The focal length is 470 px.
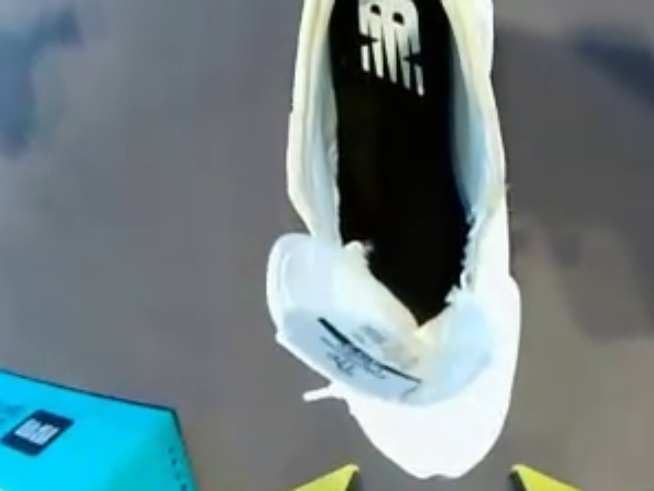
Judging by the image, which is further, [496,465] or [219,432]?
[219,432]

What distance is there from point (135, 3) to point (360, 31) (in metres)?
0.19

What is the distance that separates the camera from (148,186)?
0.31 m

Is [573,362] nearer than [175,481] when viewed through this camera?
Yes

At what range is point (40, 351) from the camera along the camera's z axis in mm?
381

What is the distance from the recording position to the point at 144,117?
0.30 metres

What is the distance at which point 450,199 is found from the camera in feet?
0.78

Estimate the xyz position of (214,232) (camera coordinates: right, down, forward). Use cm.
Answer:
(-7.4, -0.9, 30.1)

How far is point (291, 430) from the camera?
31.6cm

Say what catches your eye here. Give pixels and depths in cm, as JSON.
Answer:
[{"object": "dark insole", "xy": [393, 126], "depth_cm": 23.1}]

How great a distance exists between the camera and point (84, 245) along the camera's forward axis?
337mm

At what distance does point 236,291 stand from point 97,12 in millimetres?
246

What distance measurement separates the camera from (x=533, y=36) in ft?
0.74

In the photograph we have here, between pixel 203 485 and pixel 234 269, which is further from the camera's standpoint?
pixel 203 485

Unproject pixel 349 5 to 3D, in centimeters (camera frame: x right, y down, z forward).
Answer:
(0.5, -11.8, 20.9)

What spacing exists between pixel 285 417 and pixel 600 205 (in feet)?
0.82

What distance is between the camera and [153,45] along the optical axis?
291mm

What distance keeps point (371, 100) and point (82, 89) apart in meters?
0.24
